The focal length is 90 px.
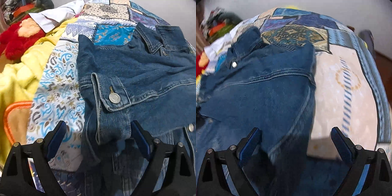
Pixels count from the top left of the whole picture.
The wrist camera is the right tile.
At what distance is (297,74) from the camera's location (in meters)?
0.14

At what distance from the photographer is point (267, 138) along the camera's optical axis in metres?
0.11

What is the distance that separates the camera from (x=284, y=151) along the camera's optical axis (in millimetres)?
99

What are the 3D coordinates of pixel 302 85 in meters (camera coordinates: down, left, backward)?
(-0.019, -0.013, -0.138)

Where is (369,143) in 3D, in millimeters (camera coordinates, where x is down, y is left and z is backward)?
(74, -125, -101)

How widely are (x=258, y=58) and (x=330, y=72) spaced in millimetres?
176

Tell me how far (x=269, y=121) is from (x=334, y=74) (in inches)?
5.83

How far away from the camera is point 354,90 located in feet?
0.47

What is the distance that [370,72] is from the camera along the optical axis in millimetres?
183

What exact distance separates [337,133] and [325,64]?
0.486 ft

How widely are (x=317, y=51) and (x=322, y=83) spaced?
9.7 cm

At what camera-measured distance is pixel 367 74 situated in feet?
0.59

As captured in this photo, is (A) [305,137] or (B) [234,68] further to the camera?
(B) [234,68]

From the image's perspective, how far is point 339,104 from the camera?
14.2 cm

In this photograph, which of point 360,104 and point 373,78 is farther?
point 373,78

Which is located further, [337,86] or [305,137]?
[337,86]

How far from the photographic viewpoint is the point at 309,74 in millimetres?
150

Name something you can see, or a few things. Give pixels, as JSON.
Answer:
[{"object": "denim jacket", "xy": [263, 93]}]
